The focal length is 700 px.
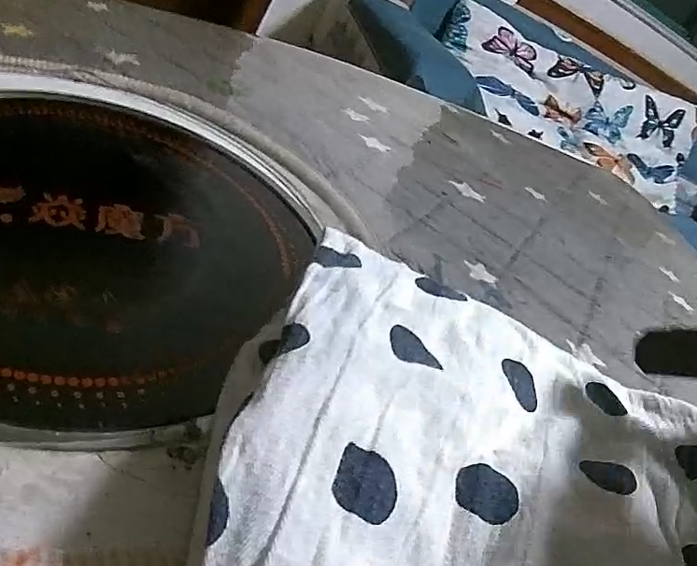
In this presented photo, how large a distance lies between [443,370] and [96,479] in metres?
0.108

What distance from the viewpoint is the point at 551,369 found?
0.791 ft

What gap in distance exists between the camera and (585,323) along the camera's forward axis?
37.3 centimetres

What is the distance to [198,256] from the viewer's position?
0.894ft

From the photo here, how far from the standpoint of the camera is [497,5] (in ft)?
7.054

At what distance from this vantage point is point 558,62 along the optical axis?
7.213ft

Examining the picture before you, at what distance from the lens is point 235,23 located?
216.8cm

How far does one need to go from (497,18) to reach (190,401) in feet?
7.114

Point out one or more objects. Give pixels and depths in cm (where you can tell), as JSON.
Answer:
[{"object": "round black induction hob", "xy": [39, 260], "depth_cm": 23.2}, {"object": "grey star-patterned table cover", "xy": [600, 222]}]

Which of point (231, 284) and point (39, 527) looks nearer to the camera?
point (39, 527)

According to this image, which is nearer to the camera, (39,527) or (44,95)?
(39,527)

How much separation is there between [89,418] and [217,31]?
1.395ft

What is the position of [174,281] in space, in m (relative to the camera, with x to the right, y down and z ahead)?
(-0.065, -0.002, 0.253)

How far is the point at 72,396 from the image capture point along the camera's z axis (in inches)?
7.41

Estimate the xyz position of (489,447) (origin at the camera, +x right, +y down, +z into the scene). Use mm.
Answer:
(41, 48, 196)

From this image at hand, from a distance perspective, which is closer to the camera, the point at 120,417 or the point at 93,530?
the point at 93,530

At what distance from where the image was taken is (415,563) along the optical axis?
153 mm

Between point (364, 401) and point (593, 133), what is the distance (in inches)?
93.04
